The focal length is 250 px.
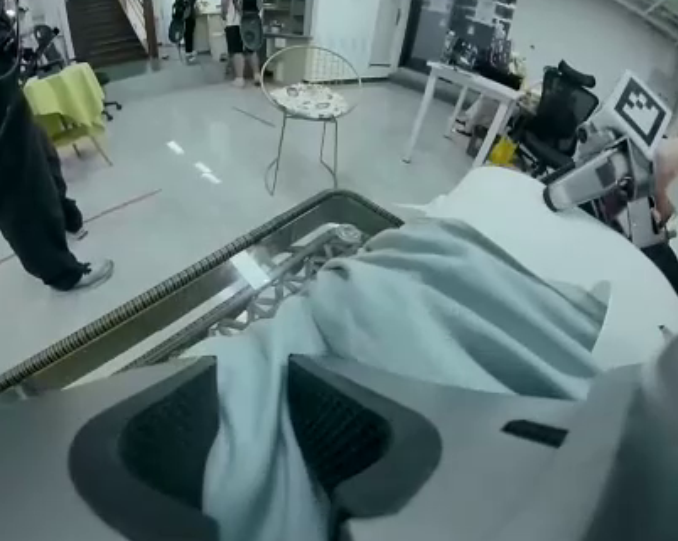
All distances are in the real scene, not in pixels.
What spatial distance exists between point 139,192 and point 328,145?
4.721ft

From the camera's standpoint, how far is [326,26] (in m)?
2.53

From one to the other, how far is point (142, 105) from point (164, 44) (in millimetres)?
2670

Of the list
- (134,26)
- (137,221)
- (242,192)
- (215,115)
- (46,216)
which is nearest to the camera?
(46,216)

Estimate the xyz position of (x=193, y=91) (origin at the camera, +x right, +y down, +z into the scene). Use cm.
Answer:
(-170.2, -225.4, 232.4)

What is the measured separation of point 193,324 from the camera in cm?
20.9

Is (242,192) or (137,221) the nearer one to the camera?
(137,221)

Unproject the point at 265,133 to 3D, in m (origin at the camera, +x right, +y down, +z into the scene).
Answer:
(-0.556, -1.128, 1.843)

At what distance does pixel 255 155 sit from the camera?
1594mm

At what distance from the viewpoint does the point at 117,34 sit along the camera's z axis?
2266 mm

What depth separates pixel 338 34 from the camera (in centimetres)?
277.3

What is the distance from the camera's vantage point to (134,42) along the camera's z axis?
8.386 ft

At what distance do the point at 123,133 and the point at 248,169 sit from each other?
1.34 metres

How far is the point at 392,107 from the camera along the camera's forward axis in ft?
9.88

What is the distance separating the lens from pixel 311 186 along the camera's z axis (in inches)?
58.86

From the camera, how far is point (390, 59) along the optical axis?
404.3 cm

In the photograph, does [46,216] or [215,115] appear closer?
[46,216]

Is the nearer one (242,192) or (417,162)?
(242,192)

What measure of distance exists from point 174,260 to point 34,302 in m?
0.69

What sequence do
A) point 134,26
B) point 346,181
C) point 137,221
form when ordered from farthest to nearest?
point 134,26 > point 346,181 > point 137,221

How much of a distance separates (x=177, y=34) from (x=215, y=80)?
4.879 feet

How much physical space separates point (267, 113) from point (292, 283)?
250.3cm

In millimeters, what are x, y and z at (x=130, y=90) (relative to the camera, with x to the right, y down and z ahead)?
(-2351, -2159, 1855)
